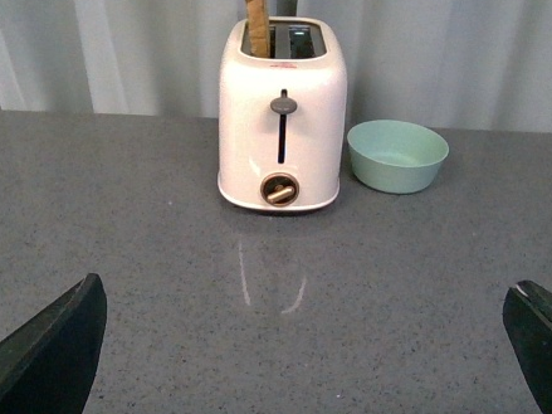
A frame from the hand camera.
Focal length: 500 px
Seen from the camera, the spot at pixel x=269, y=39 lies at a depth of 22.0 in.
In camera coordinates, the spot at pixel x=281, y=341 has a depth of 15.9 in.
The real-world distance between the spot at pixel x=281, y=341 and the spot at pixel x=405, y=274 is approximately 5.8 in.
The distance between the lens and the spot at pixel x=405, y=274 is 18.9 in.
